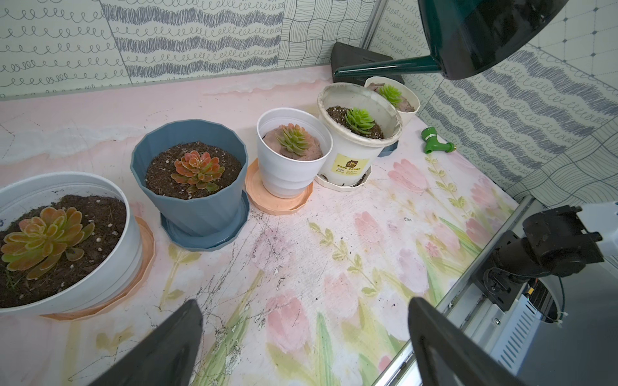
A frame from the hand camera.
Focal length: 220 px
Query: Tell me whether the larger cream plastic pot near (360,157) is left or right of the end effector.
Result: From what I can see, right.
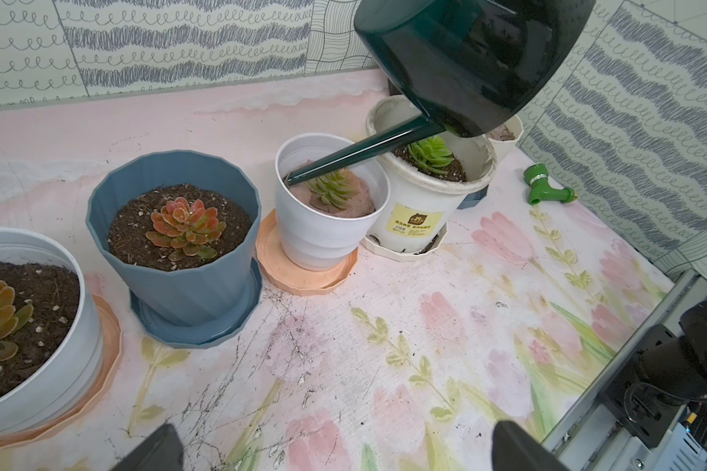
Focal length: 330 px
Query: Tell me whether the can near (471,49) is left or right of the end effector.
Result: From what I can see, right.
